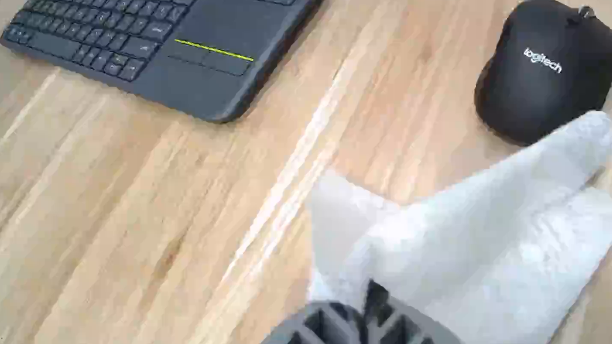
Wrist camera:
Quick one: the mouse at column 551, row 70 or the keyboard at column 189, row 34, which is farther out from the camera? the keyboard
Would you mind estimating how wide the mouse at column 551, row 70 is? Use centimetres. ~6.2 centimetres
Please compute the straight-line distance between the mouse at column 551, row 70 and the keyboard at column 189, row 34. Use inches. ~9.6 inches
